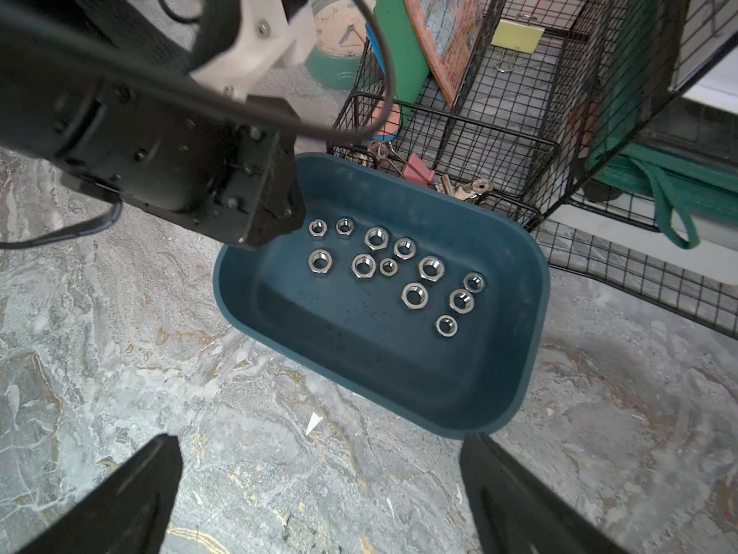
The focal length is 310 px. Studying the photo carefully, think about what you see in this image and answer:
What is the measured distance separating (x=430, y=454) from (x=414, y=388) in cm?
4.9

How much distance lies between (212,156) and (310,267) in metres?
0.19

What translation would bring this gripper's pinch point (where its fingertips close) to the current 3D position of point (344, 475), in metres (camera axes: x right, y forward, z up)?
(-0.008, 0.166, -0.105)

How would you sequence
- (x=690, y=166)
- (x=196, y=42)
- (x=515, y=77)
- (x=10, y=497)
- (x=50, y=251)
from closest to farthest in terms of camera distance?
(x=196, y=42) → (x=690, y=166) → (x=10, y=497) → (x=50, y=251) → (x=515, y=77)

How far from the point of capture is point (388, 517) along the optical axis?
254 millimetres

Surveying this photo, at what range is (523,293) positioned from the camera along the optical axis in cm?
27.7

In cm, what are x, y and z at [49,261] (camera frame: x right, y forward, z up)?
(-36.2, 30.1, 1.7)

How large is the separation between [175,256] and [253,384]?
0.16 metres

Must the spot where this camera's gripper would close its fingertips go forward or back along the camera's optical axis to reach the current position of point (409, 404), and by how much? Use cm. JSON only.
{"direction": "forward", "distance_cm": 17.7}

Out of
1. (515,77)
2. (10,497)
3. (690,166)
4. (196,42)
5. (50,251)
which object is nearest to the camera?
(196,42)

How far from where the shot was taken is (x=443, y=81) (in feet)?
1.17

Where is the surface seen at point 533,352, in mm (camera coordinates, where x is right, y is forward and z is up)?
(113, 238, -49)

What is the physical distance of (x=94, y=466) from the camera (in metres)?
0.25

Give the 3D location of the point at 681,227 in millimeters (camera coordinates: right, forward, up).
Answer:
(220, 258, 33)

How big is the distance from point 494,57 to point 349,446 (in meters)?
0.46

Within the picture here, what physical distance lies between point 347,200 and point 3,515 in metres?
0.41

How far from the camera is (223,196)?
0.453ft

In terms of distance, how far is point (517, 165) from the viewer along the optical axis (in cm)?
36.5

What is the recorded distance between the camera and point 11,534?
8.87 inches

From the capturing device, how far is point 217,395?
271mm

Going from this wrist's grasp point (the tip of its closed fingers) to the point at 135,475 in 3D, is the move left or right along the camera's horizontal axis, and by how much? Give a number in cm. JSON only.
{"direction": "left", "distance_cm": 4.2}

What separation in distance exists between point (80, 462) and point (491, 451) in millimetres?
351

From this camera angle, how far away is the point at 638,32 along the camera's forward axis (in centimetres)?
24.0

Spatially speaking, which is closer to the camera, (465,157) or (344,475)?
(344,475)

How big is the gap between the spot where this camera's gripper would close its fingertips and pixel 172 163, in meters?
0.12

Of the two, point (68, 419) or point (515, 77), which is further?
point (515, 77)

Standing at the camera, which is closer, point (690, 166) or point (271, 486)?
point (690, 166)
